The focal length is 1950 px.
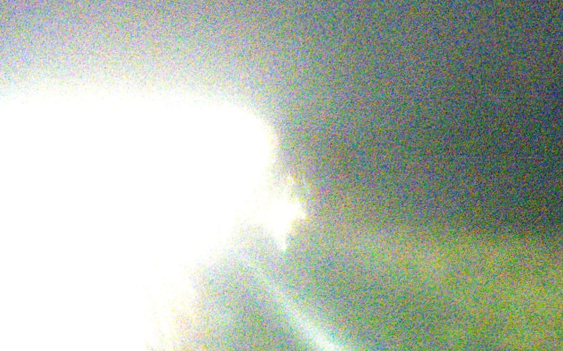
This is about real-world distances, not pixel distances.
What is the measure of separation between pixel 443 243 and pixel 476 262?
6.16 metres

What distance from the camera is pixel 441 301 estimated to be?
2544 centimetres

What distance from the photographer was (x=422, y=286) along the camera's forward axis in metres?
28.2

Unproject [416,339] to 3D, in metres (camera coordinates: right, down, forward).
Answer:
(1.25, 1.51, 18.13)

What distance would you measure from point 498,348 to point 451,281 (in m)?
10.3

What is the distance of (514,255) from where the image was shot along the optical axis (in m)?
28.9

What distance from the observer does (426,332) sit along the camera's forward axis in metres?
19.8

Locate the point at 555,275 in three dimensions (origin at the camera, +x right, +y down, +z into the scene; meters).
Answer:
(3.45, 1.26, 24.82)

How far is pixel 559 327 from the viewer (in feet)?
67.5

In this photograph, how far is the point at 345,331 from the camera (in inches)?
777

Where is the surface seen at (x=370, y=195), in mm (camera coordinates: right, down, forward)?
(2667, 592, 58998)

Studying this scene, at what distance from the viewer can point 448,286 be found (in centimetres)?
2780

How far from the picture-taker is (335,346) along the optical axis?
56.8 feet

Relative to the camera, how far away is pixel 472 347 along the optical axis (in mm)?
17380
